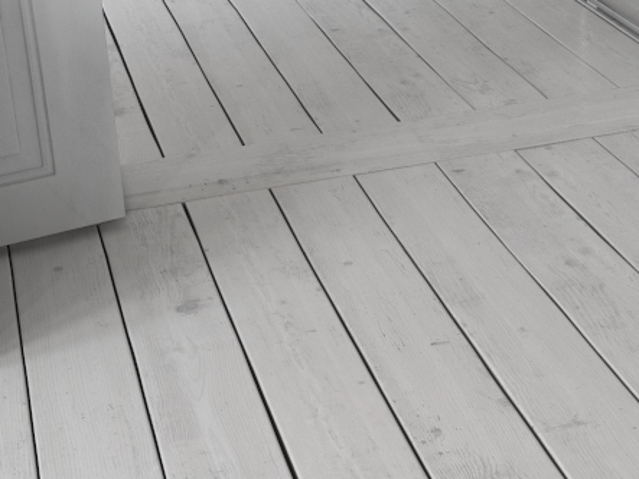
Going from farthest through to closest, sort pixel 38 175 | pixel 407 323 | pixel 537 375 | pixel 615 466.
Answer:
pixel 38 175 → pixel 407 323 → pixel 537 375 → pixel 615 466

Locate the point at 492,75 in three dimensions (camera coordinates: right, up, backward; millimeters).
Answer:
(402, 383, -3008)

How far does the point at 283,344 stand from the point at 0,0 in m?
0.75

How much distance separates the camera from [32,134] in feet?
7.43

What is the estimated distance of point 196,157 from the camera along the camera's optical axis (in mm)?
2677

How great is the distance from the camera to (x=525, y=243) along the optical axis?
2342mm

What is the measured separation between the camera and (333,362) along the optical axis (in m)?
2.04

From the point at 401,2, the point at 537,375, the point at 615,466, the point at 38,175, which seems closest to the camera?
the point at 615,466

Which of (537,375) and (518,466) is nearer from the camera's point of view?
(518,466)

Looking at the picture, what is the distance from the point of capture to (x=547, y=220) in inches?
95.0

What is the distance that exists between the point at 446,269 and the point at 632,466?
0.56 meters

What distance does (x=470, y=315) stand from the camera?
214cm

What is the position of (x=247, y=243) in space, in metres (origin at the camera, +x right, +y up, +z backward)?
(-0.13, -0.01, -2.37)

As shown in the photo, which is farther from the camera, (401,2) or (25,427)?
(401,2)

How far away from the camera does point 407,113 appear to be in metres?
2.84

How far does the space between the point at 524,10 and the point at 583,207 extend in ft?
3.51

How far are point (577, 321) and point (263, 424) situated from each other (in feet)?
1.84

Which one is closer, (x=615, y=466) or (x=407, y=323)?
(x=615, y=466)

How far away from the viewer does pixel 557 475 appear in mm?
1803

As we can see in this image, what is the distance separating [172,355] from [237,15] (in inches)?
62.6

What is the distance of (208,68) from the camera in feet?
10.2

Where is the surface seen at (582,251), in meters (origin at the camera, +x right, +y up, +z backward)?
(0.46, -0.02, -2.31)

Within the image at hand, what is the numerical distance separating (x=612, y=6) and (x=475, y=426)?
1805 mm
